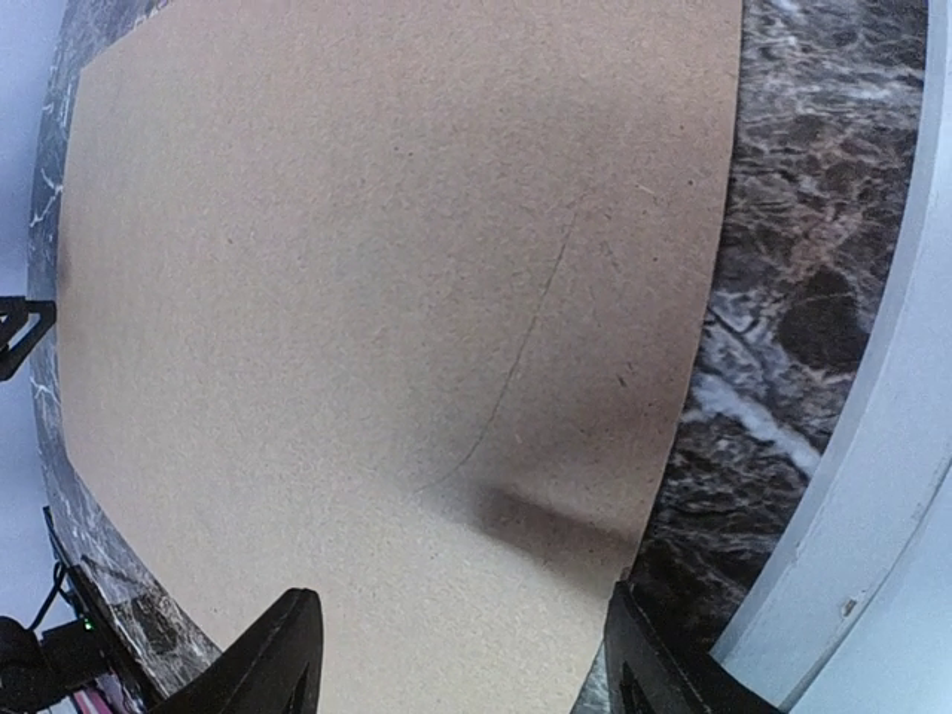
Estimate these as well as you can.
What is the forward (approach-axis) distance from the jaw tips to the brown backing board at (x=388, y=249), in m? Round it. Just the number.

0.05

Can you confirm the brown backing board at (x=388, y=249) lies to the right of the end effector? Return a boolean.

False

